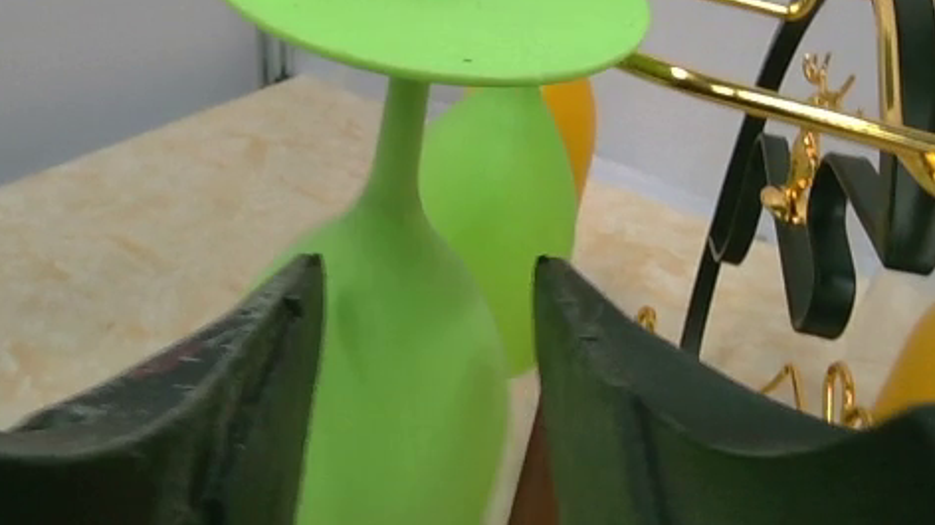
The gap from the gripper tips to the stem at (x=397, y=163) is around one inch.
